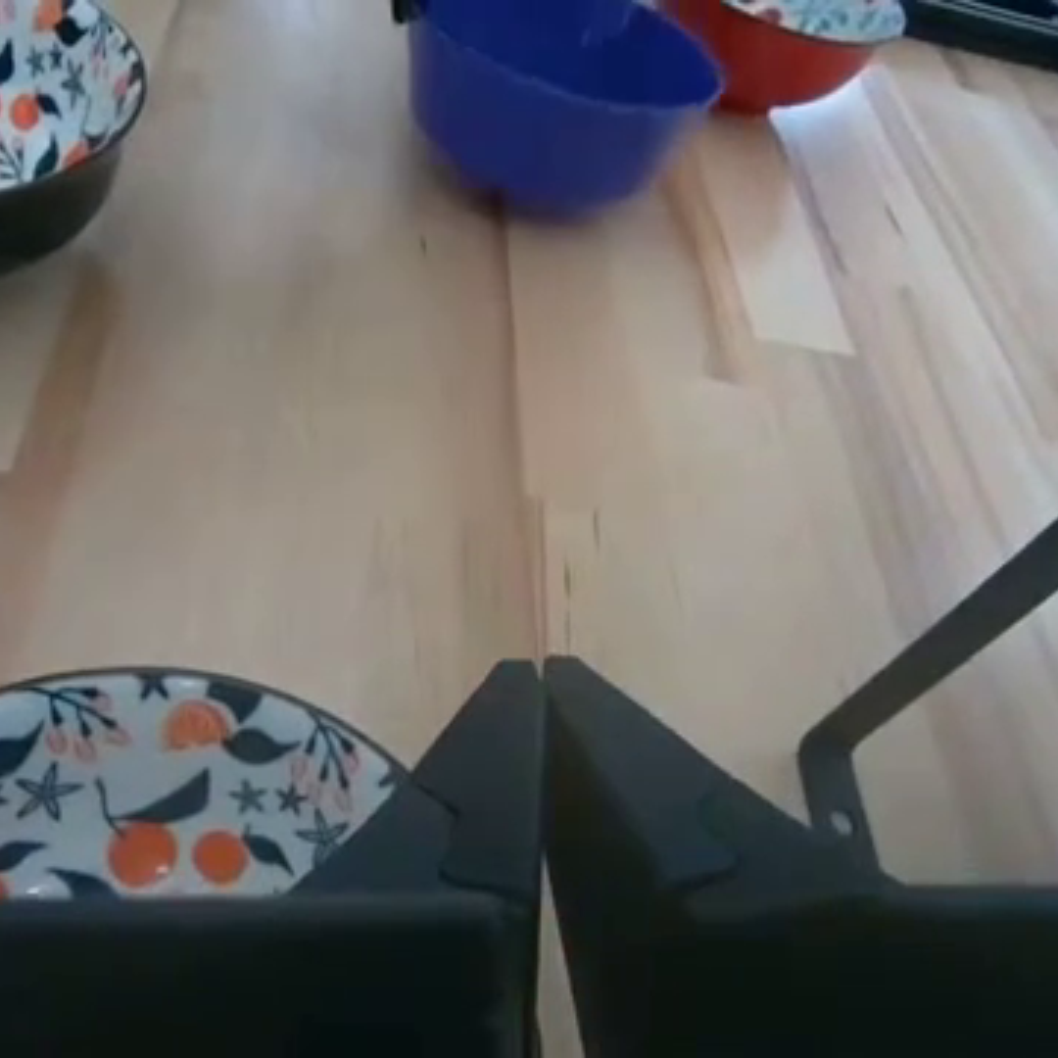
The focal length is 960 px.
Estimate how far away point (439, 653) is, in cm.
24.0
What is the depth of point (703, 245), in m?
0.38
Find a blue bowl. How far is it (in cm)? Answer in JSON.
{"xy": [556, 113], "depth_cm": 31.6}
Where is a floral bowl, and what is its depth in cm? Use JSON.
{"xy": [124, 780], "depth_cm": 16.7}
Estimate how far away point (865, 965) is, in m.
0.04
